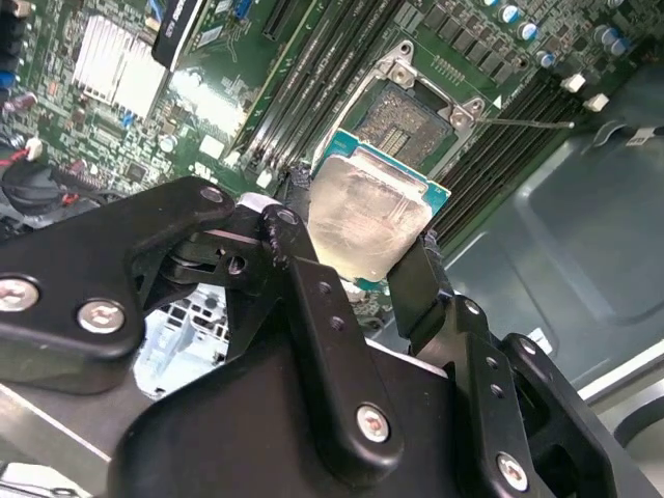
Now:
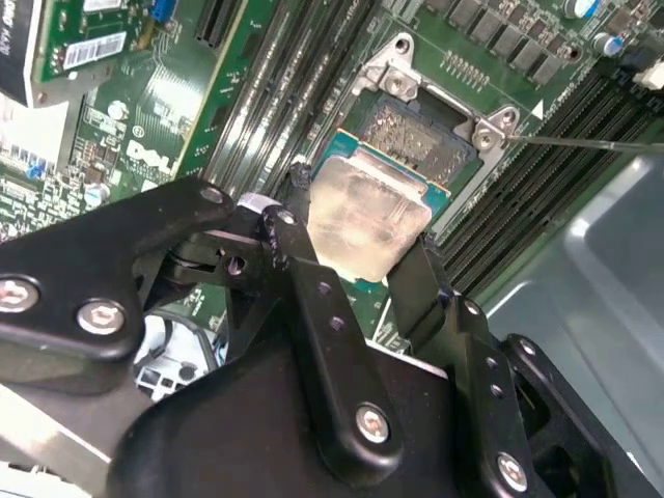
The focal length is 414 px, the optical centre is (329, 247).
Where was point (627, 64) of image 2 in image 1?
[555, 73]
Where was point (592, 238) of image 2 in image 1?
[534, 201]
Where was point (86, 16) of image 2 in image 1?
[214, 15]
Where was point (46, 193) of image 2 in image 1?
[127, 140]
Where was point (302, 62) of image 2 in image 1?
[334, 55]
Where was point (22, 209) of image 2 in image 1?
[105, 152]
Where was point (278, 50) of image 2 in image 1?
[318, 45]
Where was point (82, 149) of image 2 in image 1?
[162, 108]
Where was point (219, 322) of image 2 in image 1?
hidden
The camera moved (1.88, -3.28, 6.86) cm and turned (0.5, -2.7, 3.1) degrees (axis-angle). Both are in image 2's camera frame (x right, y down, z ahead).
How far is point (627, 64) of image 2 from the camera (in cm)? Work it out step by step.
In image 1: (555, 73)
Lens distortion: small
With the camera's turn undone = (555, 73) rotated by (-0.5, 2.7, -3.1) degrees = (570, 60)
Parallax in x = 570 - 627 = -57 px
Pixels from centre = 570 - 329 = 241 px
Depth = (focal length * move right - pixels from centre * move ahead) / parallax = (414 * 1.88 - 241 * 6.86) / (-57) = (778.32 - 1653.26) / (-57) = -874.94 / (-57) = 15.3 cm
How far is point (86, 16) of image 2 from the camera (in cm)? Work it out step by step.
In image 1: (214, 15)
Lens distortion: small
With the camera's turn undone = (214, 15) rotated by (-0.5, 2.7, -3.1) degrees = (223, 28)
Parallax in x = 223 - 86 = 137 px
Pixels from centre = 223 - 329 = -106 px
Depth = (focal length * move right - pixels from centre * move ahead) / parallax = (414 * 1.88 - (-106) * 6.86) / 137 = (778.32 - (-727.16)) / 137 = 1505.48 / 137 = 11.0 cm
